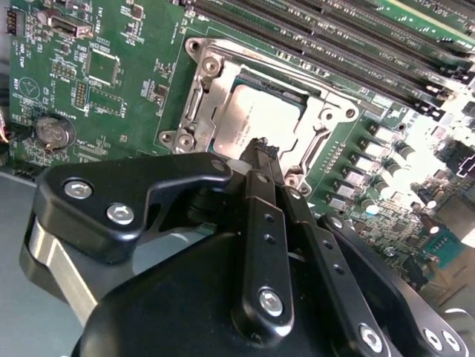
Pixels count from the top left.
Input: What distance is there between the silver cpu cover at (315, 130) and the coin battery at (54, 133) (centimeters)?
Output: 15.7 cm
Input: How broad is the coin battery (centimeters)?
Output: 2.3 cm
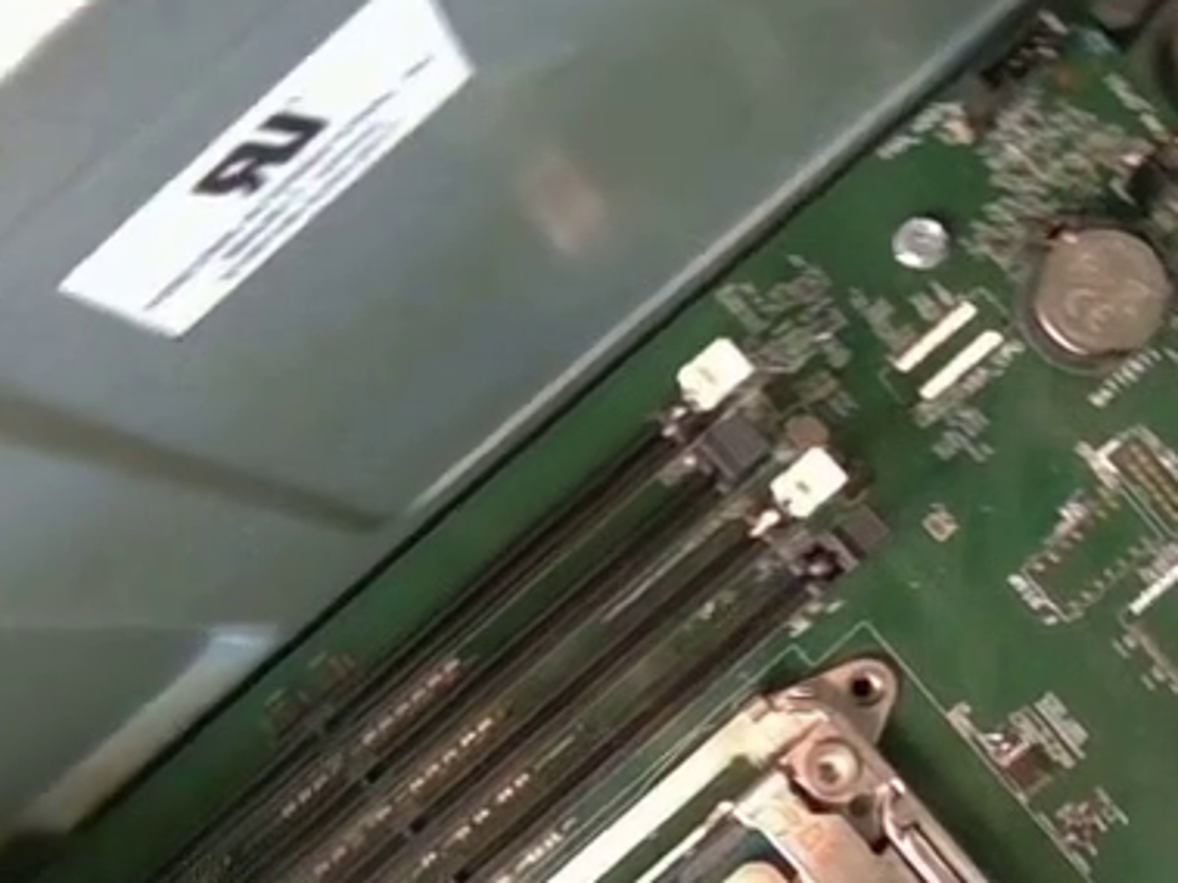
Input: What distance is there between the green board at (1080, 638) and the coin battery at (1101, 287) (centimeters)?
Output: 5.3 cm
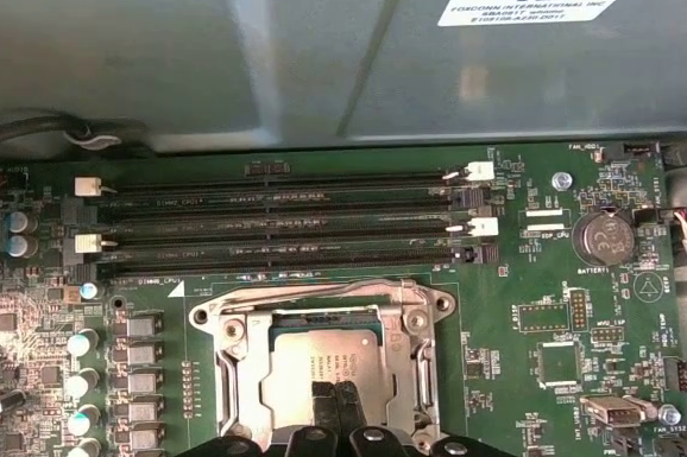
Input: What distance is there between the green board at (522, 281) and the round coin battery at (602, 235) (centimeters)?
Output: 3.5 cm
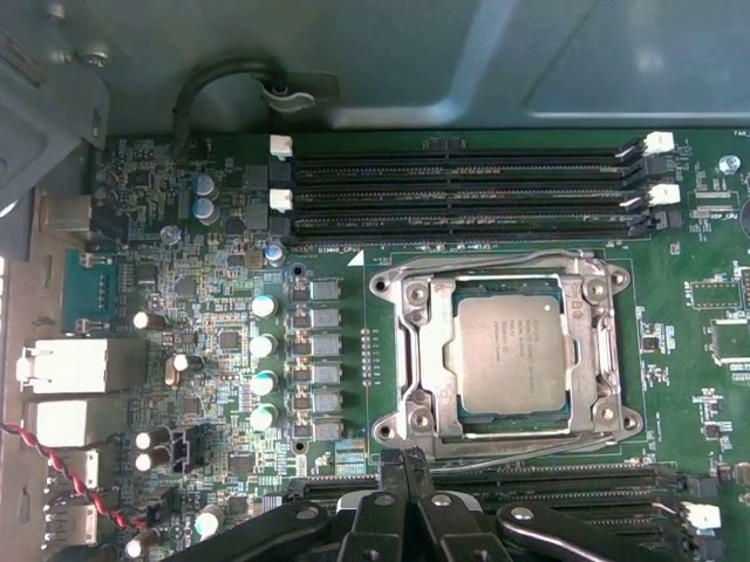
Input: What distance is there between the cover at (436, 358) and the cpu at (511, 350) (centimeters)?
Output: 2.8 cm
